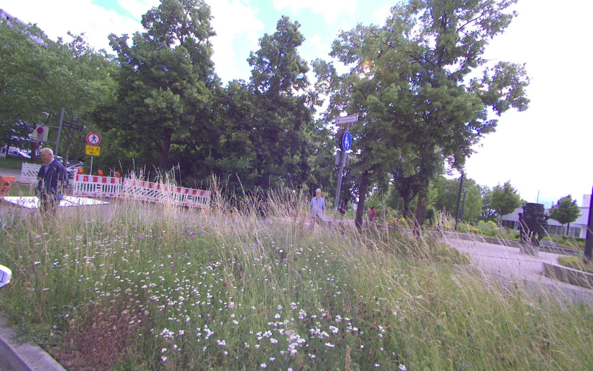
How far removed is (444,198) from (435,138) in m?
73.0

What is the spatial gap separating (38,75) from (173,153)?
2142 cm

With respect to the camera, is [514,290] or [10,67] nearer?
[514,290]

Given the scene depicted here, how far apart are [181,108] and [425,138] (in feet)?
37.4

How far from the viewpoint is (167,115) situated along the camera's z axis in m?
14.8

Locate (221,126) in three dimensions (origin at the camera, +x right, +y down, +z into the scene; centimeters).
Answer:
(-413, -352, 1652)

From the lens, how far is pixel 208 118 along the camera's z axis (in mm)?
17516

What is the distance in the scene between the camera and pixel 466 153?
12.9 metres

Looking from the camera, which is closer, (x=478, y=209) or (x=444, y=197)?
(x=478, y=209)

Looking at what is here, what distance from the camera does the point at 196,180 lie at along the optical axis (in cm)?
1690

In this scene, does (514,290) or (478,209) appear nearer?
(514,290)

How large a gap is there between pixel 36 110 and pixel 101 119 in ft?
58.5

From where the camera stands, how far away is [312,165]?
16828 mm

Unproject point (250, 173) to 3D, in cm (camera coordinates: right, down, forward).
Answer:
(-303, -121, 1923)

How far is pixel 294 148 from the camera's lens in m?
18.5

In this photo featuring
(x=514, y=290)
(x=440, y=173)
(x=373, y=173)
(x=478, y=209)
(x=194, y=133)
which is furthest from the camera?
(x=478, y=209)

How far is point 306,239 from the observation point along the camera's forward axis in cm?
492

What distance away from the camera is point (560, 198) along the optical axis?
32126mm

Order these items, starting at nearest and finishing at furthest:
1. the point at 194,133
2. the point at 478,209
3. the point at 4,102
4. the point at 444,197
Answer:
the point at 194,133 < the point at 4,102 < the point at 478,209 < the point at 444,197

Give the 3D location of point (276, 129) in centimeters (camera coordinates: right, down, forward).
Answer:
(-132, -377, 1863)

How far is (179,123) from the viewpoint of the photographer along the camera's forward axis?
15450 millimetres

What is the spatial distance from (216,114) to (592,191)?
63.8 feet

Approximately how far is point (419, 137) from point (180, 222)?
32.2ft
